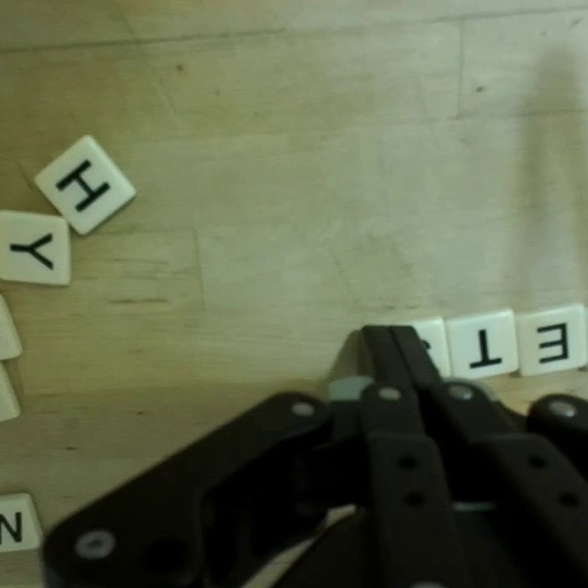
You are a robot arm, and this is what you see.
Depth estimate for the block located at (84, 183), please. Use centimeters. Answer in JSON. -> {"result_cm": 15.7}
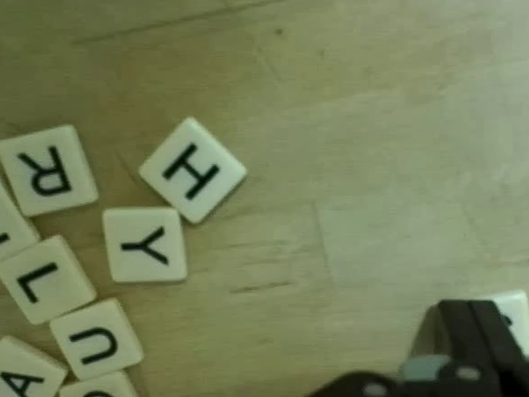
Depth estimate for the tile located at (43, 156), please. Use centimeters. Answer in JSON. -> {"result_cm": 15.6}
